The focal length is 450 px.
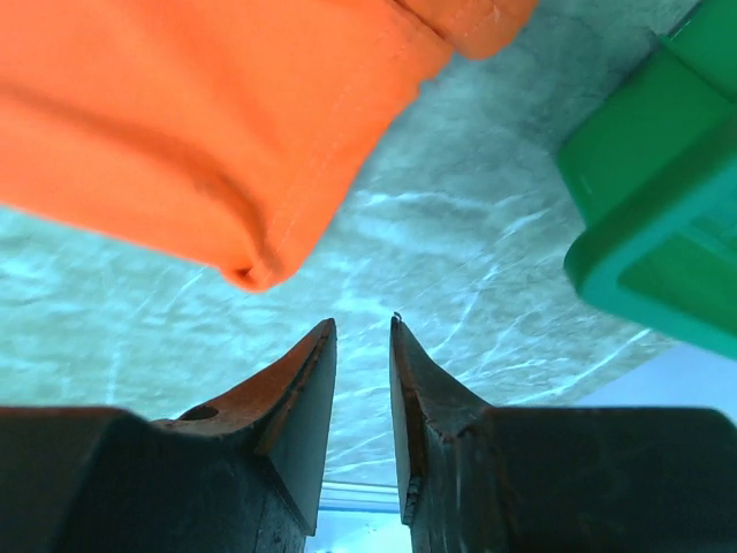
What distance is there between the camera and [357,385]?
0.290 metres

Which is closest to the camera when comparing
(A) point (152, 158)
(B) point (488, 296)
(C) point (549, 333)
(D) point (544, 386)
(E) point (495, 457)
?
(E) point (495, 457)

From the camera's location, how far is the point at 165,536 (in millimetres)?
44

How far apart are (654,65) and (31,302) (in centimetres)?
26.2

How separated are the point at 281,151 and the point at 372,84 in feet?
0.127

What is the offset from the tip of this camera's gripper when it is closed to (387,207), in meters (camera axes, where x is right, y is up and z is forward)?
(0.009, 0.045, 0.034)

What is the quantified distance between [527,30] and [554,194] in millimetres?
71

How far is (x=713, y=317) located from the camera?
0.165m

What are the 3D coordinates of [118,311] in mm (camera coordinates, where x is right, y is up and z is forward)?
(-123, -18, 212)

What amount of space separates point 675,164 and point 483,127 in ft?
0.216

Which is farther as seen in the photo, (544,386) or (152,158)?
(544,386)

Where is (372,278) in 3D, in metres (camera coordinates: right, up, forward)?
(-0.002, -0.002, 0.214)

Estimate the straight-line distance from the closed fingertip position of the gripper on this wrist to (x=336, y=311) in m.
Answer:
0.083

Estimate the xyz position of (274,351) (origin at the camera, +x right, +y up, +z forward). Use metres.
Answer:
(-0.057, -0.043, 0.251)

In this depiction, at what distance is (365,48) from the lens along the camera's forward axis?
0.439ft

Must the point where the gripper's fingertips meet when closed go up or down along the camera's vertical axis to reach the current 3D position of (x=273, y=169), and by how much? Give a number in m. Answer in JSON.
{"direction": "up", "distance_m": 0.056}

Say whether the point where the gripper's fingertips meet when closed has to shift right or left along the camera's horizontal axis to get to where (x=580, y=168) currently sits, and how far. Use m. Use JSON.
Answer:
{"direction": "right", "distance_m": 0.075}

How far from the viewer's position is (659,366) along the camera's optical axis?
0.318 metres

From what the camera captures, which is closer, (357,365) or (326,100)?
(326,100)

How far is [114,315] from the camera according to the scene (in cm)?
21.4

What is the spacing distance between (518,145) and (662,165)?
6.0 centimetres

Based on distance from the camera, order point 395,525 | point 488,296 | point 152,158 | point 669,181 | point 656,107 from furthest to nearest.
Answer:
point 395,525 > point 488,296 > point 152,158 > point 656,107 > point 669,181

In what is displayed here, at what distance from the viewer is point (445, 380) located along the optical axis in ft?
0.306

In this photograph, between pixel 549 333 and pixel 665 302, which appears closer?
pixel 665 302

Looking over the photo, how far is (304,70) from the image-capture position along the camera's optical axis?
0.137 meters

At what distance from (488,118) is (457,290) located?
0.310 ft

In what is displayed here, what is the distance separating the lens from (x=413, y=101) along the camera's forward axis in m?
0.150
